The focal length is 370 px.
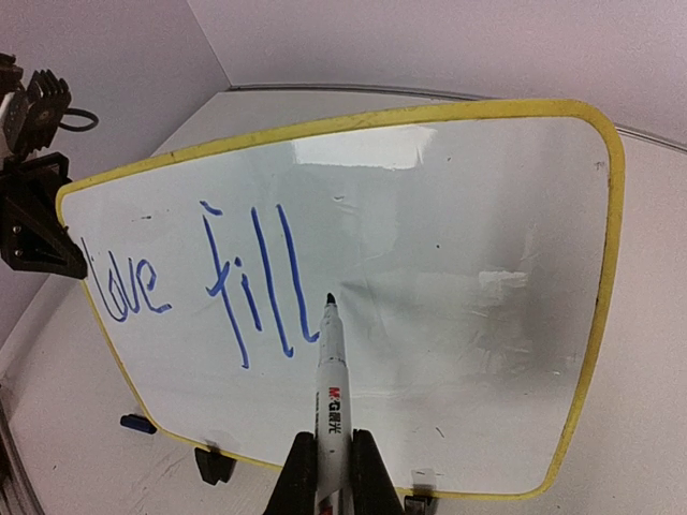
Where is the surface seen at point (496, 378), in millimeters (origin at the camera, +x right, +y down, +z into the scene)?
(68, 51, 142)

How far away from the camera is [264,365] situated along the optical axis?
0.590 ft

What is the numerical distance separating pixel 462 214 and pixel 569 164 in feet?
0.14

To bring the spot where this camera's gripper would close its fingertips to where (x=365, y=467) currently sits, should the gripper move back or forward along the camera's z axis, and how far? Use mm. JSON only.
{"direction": "back", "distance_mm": 21}

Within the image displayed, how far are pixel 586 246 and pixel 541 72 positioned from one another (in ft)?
1.34

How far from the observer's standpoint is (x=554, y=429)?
0.14m

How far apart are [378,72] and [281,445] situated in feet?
1.77

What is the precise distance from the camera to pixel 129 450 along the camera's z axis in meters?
0.29

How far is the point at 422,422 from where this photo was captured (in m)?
0.16

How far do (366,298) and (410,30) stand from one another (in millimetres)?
464

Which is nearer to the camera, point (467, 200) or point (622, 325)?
point (467, 200)

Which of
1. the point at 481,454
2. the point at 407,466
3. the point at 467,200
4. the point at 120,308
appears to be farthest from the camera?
the point at 120,308

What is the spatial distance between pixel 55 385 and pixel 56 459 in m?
0.10

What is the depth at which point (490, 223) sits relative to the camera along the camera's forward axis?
11.9cm

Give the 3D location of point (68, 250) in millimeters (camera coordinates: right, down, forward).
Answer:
(-172, -6, 196)

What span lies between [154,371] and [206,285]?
0.334ft

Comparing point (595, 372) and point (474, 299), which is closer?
point (474, 299)

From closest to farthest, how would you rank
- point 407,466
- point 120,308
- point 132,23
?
point 407,466 → point 120,308 → point 132,23

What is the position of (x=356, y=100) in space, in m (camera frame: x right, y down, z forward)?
(0.032, -0.235, 0.513)

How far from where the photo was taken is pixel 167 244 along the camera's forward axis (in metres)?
0.17

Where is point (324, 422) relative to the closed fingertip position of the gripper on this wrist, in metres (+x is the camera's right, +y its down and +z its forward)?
(-0.005, -0.007, 0.001)

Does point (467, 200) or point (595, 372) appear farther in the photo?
point (595, 372)

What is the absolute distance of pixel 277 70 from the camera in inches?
25.56

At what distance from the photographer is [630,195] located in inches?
11.14

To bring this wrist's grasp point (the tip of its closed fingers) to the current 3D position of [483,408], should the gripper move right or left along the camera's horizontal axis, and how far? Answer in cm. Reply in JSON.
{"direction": "right", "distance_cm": 6.5}

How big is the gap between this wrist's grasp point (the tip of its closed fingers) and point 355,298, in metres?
0.06

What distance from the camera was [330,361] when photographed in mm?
112
